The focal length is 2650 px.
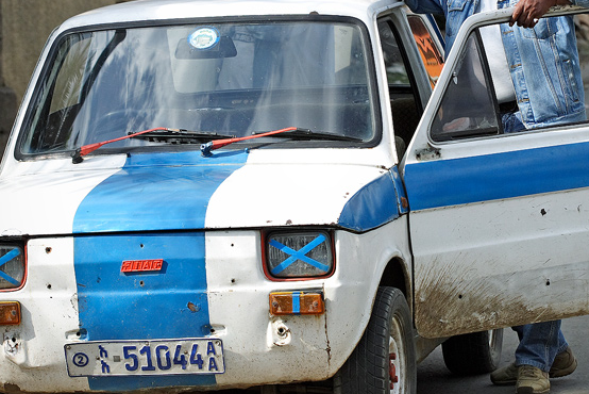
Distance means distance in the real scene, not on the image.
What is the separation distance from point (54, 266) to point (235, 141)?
4.71 ft

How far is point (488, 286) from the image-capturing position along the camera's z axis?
9.95 m

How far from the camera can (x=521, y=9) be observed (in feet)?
33.2

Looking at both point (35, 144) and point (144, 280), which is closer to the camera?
point (144, 280)

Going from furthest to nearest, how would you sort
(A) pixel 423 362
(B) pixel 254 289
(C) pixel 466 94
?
1. (A) pixel 423 362
2. (C) pixel 466 94
3. (B) pixel 254 289

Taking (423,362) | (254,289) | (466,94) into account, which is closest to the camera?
(254,289)

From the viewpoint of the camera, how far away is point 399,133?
11.0 m

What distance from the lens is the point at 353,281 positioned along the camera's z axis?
28.4 ft

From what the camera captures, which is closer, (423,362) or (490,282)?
(490,282)

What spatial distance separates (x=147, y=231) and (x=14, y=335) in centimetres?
60

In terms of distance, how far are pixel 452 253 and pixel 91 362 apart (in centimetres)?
173

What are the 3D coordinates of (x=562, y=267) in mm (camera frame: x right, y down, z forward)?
(1025, 270, 10130)

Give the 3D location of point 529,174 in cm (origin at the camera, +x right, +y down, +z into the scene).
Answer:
(89, -9, 1006)

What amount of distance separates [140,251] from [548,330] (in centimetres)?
299

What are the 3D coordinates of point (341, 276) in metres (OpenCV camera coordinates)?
(0.15, 0.26, 8.58)

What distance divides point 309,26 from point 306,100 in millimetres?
542

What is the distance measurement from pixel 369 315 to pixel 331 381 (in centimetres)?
41

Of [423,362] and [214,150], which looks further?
[423,362]

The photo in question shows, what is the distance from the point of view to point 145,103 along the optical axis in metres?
10.4

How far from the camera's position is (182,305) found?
858 centimetres

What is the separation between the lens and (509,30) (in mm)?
10999

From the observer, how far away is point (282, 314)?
854 cm

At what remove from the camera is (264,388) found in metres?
9.04
